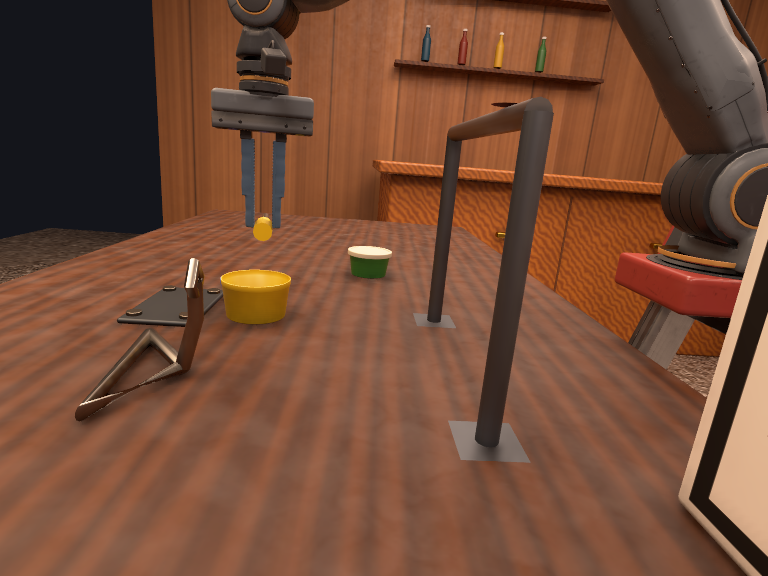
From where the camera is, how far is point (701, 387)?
7.918ft

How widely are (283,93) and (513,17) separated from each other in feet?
12.556

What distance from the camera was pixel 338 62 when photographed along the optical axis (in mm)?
3731

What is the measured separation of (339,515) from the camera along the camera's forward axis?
31.6 cm

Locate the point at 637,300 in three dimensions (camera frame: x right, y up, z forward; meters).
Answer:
(1.499, -0.074, 2.724)

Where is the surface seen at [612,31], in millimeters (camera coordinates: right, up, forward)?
(1866, 2095, 3761)

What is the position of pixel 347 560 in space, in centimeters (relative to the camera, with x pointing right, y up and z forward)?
(-2.2, -16.7, 28.2)

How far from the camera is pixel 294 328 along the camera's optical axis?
646 millimetres

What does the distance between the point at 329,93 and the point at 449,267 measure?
3.158 metres

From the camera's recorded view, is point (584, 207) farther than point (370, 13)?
No

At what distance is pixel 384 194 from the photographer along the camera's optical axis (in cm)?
298.0

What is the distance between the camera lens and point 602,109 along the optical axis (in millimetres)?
3923

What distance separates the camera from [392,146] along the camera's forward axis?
3927 millimetres

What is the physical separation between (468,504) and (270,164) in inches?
154.38

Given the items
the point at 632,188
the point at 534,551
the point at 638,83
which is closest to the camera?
the point at 534,551

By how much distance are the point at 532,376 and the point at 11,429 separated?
517mm

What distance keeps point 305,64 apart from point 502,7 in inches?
64.55

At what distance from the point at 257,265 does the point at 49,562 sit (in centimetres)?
74.7

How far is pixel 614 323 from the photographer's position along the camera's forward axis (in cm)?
275.7

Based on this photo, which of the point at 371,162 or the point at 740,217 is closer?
the point at 740,217

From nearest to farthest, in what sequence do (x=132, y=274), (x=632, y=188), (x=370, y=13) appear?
(x=132, y=274) → (x=632, y=188) → (x=370, y=13)

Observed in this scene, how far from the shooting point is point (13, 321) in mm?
592
